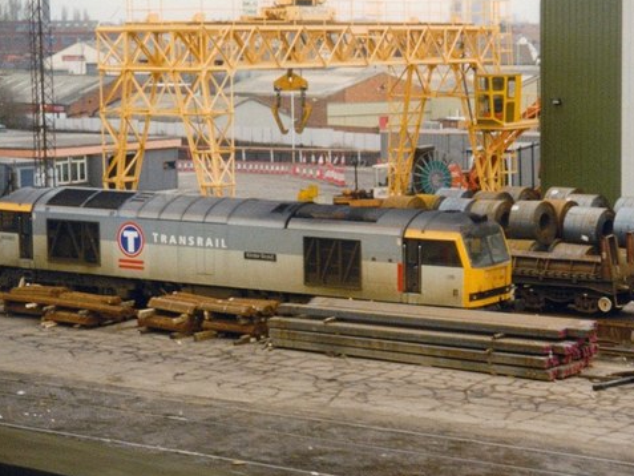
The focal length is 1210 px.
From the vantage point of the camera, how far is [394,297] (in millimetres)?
22875

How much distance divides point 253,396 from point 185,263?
22.1 ft

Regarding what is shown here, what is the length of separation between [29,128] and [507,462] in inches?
2356

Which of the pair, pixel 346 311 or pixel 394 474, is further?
pixel 346 311

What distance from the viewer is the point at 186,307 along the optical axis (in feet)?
78.5

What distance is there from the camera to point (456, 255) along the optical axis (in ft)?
73.0

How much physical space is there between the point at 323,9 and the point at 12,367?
2273 cm

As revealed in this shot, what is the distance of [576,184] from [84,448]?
101 feet

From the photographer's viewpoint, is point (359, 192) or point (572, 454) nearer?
point (572, 454)

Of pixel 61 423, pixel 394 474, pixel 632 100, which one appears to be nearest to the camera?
pixel 394 474

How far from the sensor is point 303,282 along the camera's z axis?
23.8m

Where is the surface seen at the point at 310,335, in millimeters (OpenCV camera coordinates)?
(-122, 1791, 22103)

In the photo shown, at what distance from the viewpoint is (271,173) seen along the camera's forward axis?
6979cm

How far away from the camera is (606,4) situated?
33.4 metres

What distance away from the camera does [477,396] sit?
18718mm

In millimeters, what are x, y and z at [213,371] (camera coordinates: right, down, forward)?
(-1806, 2328, 20970)

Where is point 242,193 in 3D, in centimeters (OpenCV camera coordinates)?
(-366, -219, 5929)

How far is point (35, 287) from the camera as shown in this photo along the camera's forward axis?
26.5m

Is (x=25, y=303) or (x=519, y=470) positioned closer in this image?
(x=519, y=470)

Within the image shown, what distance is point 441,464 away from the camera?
1461cm

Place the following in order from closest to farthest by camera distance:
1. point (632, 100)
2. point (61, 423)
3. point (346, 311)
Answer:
point (61, 423)
point (346, 311)
point (632, 100)

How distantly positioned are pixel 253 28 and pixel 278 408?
73.1ft

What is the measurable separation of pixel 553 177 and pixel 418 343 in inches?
602
